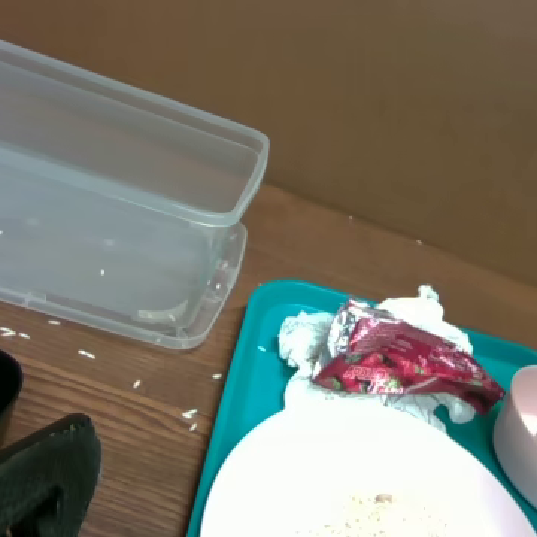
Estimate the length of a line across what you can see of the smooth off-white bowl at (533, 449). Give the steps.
Actual span ≈ 9.8 cm
Edges: (533, 366), (533, 504)
Span in the image = 504 - 366 = 138 px
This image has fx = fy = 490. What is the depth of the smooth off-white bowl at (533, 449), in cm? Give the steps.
Depth = focal length * actual span / span in the image = 490 * 9.8 / 138 = 34.8 cm
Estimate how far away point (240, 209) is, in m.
0.290
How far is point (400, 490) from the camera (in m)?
0.276
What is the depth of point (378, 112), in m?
0.558
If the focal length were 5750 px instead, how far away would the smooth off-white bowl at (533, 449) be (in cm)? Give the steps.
Depth = focal length * actual span / span in the image = 5750 * 9.8 / 138 = 408.3 cm
